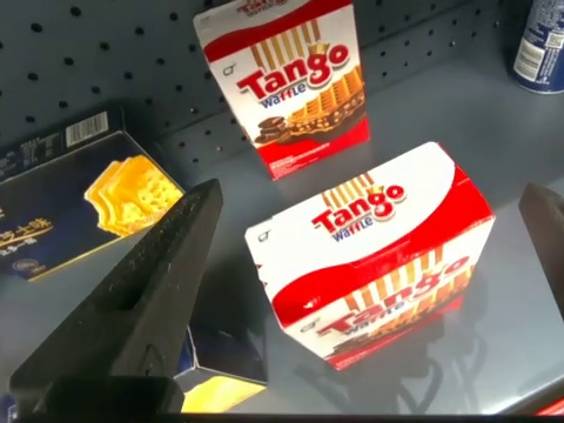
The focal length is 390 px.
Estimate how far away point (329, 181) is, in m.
0.343
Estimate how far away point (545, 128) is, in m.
0.339
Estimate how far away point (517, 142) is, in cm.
33.7
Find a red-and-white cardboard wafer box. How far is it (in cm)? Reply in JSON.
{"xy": [366, 254], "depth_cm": 15.6}
